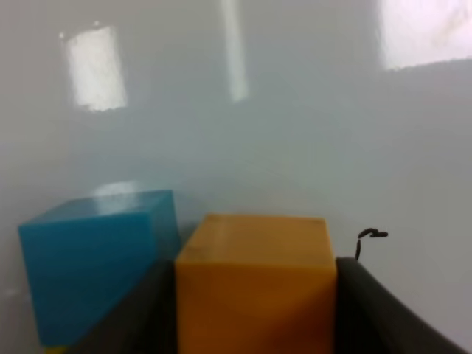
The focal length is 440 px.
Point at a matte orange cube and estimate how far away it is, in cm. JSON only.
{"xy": [256, 276], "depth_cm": 10.6}
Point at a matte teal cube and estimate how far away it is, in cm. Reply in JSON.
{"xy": [91, 248], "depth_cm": 13.6}
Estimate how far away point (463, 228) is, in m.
0.18
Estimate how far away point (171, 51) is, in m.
0.17
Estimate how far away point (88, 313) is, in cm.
13.9
